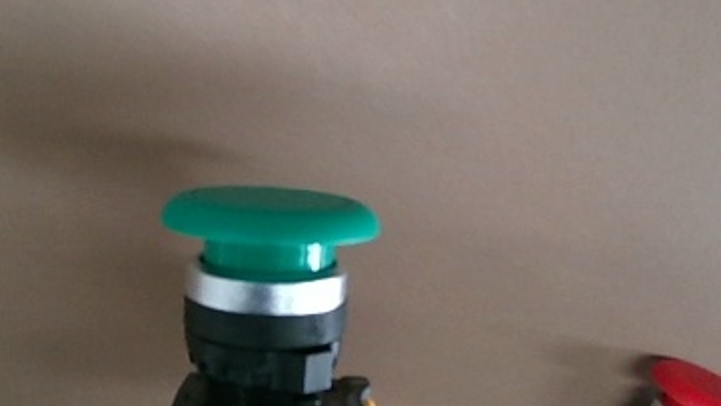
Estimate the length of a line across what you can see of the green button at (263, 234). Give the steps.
Physical size ≈ 3.8 cm
Endpoints: (184, 234), (376, 234)
Size in pixels = 376 - 184 = 192 px
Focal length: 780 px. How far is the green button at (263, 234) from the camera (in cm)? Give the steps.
Depth = focal length · physical size / size in pixels = 780 · 3.8 / 192 = 15.4 cm
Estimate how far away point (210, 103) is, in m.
0.239
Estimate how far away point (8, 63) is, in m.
0.229
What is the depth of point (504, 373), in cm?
27.5
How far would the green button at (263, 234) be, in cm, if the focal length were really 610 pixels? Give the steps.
Depth = focal length · physical size / size in pixels = 610 · 3.8 / 192 = 12.1 cm
